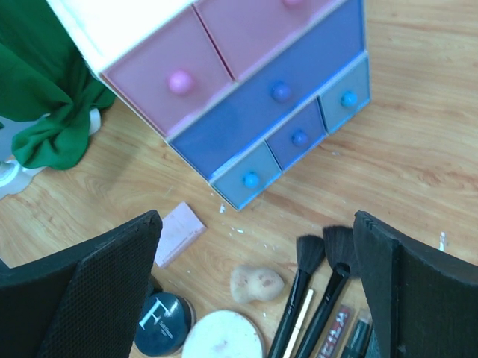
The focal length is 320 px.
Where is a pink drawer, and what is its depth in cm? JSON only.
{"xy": [171, 77], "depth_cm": 23.5}
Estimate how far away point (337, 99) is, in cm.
37.9
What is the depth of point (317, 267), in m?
0.344
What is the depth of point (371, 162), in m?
0.383
